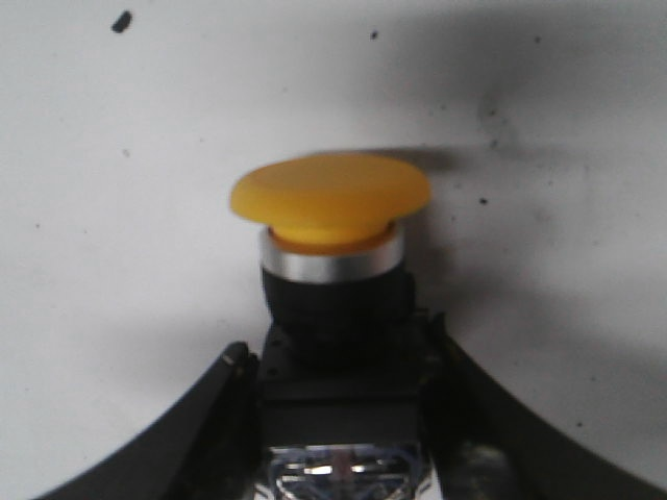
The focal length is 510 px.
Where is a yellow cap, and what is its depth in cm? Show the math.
Location: (323, 200)
Edges: (230, 200), (427, 200)
Span in pixels = 427 - 230 = 197 px
Actual span ≈ 3.8 cm
Distance = focal length * actual span / span in pixels = 510 * 3.8 / 197 = 9.8 cm
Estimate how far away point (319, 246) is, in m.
0.095
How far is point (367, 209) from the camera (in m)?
0.091
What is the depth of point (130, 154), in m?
0.133
